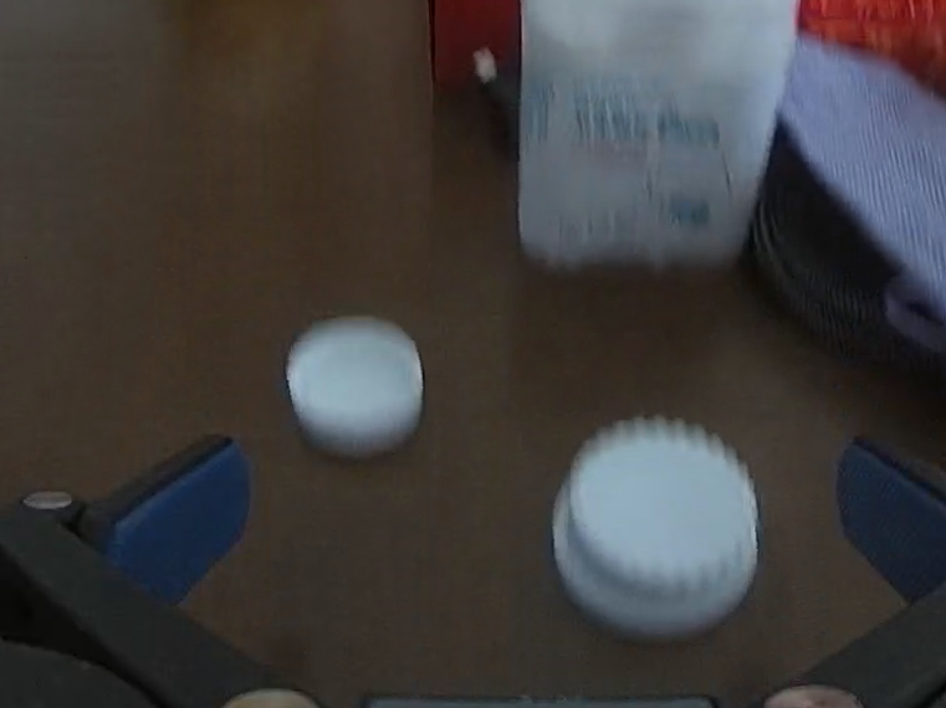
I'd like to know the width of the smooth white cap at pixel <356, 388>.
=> 30 millimetres.
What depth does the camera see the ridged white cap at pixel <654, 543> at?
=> 159 millimetres.
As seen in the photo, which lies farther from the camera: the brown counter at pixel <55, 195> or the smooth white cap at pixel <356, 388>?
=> The brown counter.
